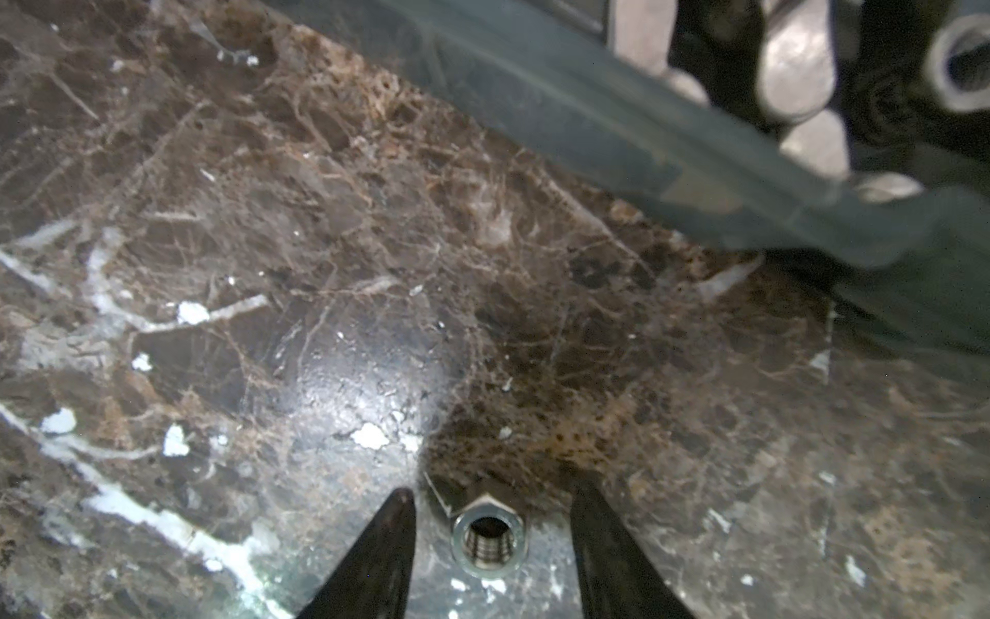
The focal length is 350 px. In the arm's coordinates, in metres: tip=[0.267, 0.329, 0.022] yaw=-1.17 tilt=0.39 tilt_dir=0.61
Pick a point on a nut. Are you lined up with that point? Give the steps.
Nut: at (489, 540)
Spot straight below the gripper: (493, 487)
Error right in the image ≈ -0.002 m
Error up in the image ≈ -0.018 m
Image right, in the arm's axes = (cos(yaw), sin(yaw)) = (cos(-1.17), sin(-1.17)) = (0.390, -0.921)
Image up, in the arm's axes = (-sin(yaw), cos(yaw)) = (0.921, 0.390)
Move = error right × image right + error up × image up = -0.002 × (0.390, -0.921) + (-0.018) × (0.921, 0.390) = (-0.017, -0.005) m
Target = tip + move = (0.267, 0.329) + (-0.017, -0.005) = (0.250, 0.324) m
Length of the move = √((-0.017)² + (-0.005)²) = 0.018 m
Lined up (within 0.02 m)? 0.018 < 0.02, so yes
